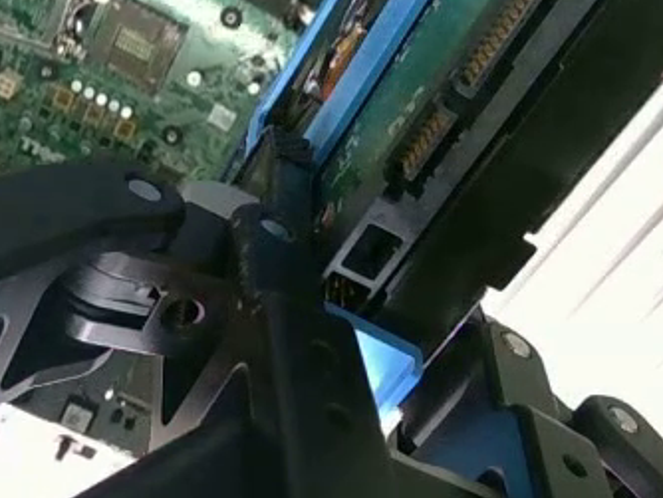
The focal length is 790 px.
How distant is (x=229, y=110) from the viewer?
0.43 metres

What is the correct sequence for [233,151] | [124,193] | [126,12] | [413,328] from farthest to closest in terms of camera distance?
1. [233,151]
2. [126,12]
3. [413,328]
4. [124,193]

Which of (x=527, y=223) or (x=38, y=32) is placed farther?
(x=38, y=32)

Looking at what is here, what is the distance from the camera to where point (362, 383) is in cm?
8.8

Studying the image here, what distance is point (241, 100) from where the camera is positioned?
0.42 m

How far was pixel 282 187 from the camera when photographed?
13.5 cm

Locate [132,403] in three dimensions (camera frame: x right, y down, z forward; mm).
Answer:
(-98, 76, 384)

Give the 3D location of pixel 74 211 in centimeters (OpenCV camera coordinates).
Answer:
(-3.2, -0.5, 9.6)

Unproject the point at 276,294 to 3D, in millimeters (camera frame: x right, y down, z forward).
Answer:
(-7, 6, 96)

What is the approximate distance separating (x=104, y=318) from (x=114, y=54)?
336 mm

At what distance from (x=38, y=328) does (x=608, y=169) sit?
412 millimetres

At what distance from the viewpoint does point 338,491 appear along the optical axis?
0.07 meters

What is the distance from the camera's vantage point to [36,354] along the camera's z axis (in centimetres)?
10.0

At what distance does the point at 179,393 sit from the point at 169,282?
0.051ft

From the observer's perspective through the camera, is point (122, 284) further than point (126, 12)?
No

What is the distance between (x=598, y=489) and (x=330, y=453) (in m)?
0.04

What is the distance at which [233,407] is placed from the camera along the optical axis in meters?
0.09

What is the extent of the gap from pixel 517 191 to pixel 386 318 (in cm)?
2.9

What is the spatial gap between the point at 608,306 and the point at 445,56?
42.8 centimetres

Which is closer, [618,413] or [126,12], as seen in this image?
[618,413]

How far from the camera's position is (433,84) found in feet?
0.37

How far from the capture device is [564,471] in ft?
0.30

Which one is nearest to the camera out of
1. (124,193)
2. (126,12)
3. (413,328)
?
(124,193)
